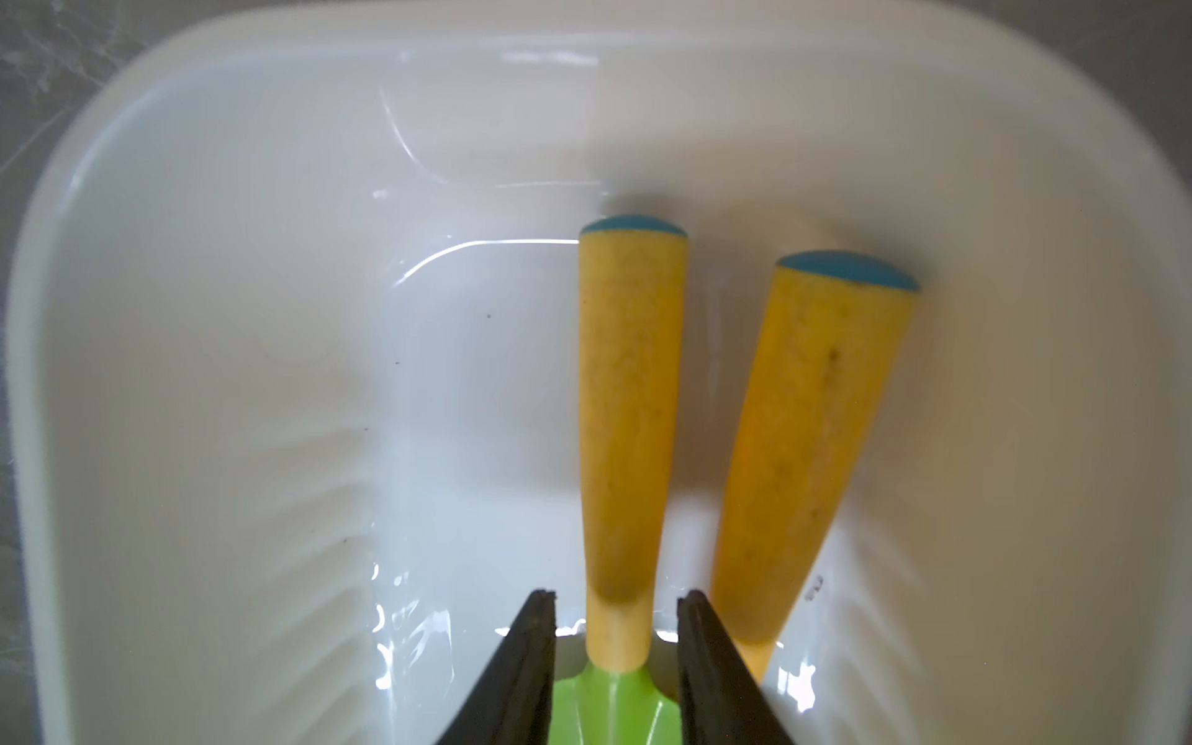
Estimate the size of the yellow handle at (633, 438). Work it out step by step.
Physical span ~ 9.9 cm
Endpoints: (633, 216), (633, 669)
Span in the image = 669 - 216 = 453 px
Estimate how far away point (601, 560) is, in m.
0.098
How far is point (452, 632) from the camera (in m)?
0.130
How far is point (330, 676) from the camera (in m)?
0.124
